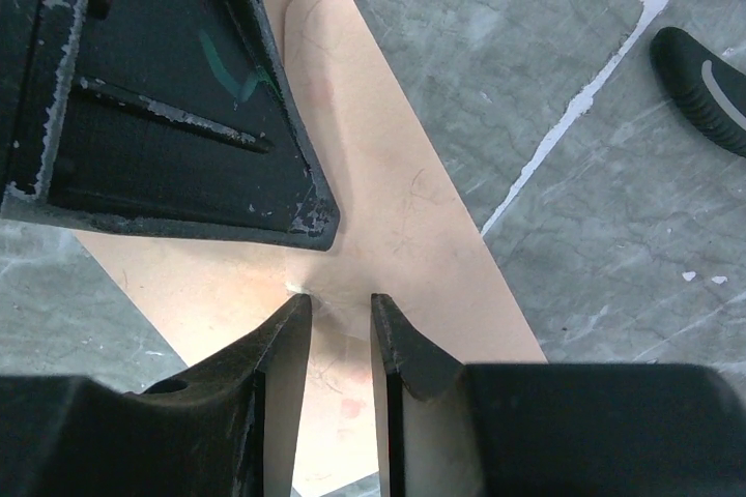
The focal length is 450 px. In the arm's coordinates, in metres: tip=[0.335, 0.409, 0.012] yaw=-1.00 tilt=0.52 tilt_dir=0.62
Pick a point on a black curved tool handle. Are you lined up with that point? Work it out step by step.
Black curved tool handle: pixel (732, 108)
Spot straight below the gripper: (340, 299)
Offset right in the image: about 0.109 m
Offset up in the image: about 0.062 m
Image right, in the arm's axes = (cos(yaw), sin(yaw)) = (cos(-1.00), sin(-1.00)) = (0.540, -0.841)
Image up, in the arm's axes = (-sin(yaw), cos(yaw)) = (0.841, 0.540)
Move = offset right * image right + offset up * image up = 0.109 * (0.540, -0.841) + 0.062 * (0.841, 0.540) = (0.111, -0.058) m
Goal = tip + move = (0.335, 0.409) + (0.111, -0.058) = (0.446, 0.351) m
Distance to move = sqrt(0.111^2 + (-0.058)^2) = 0.125 m
Lined up (within 0.02 m)? 0.125 >= 0.02, so no
